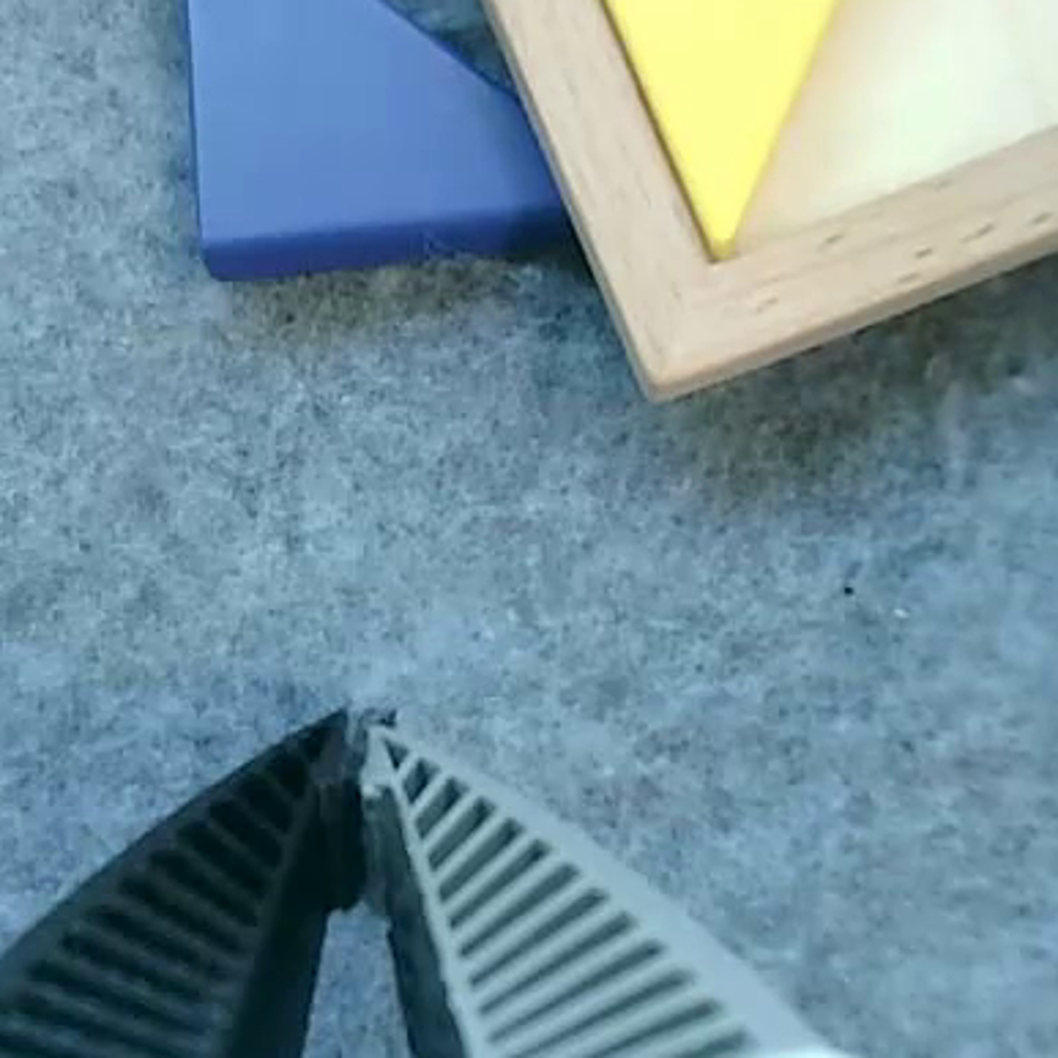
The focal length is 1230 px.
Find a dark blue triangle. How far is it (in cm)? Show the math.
Pixel: (337, 116)
Endpoints: (190, 97), (487, 76)
Size in the image = √((487 − 190)² + (97 − 76)²) = 298 px
Actual size ≈ 3.2 cm
Distance = focal length × actual size ÷ size in the image = 1230 × 3.2 ÷ 298 = 13.2 cm
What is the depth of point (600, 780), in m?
0.130
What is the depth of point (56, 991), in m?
0.088
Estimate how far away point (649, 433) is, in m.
0.131
